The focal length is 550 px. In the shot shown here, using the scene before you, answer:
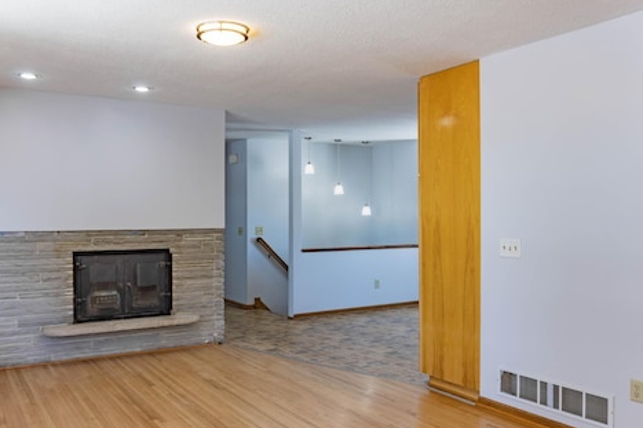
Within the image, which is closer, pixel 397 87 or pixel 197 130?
pixel 397 87

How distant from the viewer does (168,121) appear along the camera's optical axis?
542cm

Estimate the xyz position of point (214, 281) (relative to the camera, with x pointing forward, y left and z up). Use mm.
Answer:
(5672, 1124, -705)

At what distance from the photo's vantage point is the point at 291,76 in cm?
429

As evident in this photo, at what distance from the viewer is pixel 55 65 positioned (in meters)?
3.88

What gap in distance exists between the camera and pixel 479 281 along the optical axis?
3.88m

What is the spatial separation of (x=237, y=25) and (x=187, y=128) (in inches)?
102

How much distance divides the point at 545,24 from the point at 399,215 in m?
6.24

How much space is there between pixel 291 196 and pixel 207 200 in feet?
5.45

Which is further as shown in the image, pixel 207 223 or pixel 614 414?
pixel 207 223

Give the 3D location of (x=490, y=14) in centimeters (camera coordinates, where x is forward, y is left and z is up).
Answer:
(303, -90, 107)

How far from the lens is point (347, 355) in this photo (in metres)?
5.21

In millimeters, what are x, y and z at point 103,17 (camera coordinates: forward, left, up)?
(2944, 1186, 1072)

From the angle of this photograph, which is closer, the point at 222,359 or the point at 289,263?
the point at 222,359

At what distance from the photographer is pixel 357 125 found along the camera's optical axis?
6.80 m

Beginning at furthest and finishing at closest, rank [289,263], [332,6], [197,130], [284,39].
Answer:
[289,263], [197,130], [284,39], [332,6]

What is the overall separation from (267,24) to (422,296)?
2370 millimetres

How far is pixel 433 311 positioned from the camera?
424cm

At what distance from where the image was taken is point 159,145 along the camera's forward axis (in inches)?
211

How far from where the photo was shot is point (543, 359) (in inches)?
137

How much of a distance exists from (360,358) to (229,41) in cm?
316

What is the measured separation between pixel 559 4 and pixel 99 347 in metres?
4.56

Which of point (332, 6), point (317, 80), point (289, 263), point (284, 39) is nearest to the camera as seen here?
point (332, 6)
